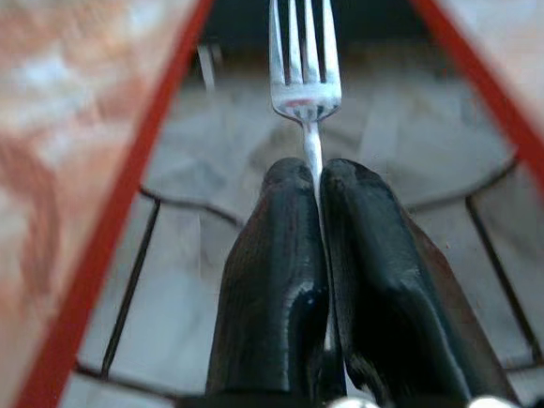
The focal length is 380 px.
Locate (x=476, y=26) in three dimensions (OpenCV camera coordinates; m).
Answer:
(0.119, -0.103, 0.218)

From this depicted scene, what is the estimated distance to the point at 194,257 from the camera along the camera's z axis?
0.84 metres

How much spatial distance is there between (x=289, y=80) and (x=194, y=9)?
0.20 meters

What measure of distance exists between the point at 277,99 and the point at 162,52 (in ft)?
0.47

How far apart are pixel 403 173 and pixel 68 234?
820 millimetres

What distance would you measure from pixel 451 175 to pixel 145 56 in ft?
2.62

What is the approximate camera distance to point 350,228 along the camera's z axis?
0.222ft

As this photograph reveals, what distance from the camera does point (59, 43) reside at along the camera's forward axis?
0.25 m

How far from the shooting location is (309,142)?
0.12 m

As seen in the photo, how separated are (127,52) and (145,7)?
0.07m

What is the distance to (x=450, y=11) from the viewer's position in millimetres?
238

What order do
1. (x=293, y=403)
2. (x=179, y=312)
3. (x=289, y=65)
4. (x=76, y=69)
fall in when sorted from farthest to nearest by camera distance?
1. (x=179, y=312)
2. (x=76, y=69)
3. (x=289, y=65)
4. (x=293, y=403)

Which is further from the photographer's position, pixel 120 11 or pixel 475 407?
pixel 120 11

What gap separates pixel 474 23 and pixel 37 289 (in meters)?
0.26

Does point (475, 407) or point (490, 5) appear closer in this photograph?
point (475, 407)

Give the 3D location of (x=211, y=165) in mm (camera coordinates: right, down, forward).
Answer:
(-154, -98, 948)

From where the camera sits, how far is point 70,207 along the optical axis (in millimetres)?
150

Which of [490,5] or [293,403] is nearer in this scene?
[293,403]

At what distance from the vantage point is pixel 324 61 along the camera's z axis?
0.410 feet

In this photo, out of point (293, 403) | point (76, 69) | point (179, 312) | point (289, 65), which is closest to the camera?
point (293, 403)

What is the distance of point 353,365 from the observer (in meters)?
0.07

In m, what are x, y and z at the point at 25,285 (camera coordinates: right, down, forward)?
(-0.089, 0.030, 0.134)

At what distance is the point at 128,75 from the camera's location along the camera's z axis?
0.21m
